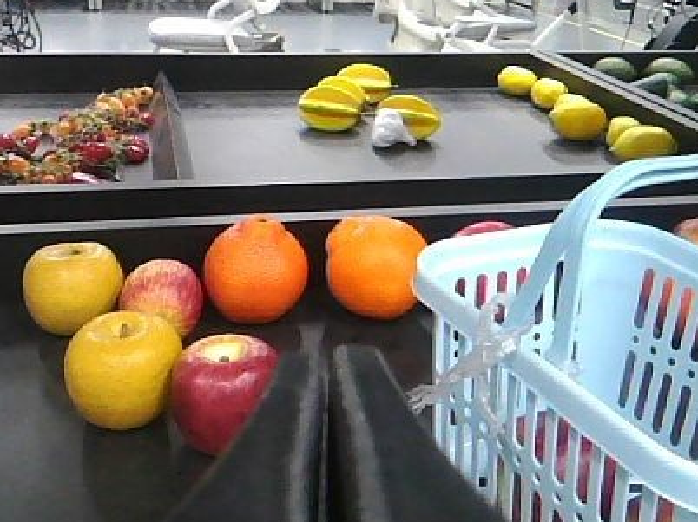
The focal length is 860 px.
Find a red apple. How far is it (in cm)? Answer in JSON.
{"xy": [221, 375], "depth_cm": 56.5}
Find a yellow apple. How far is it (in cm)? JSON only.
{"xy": [72, 280], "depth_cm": 70.7}
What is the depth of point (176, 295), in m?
0.71
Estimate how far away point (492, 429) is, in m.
0.48
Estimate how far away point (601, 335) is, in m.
0.62
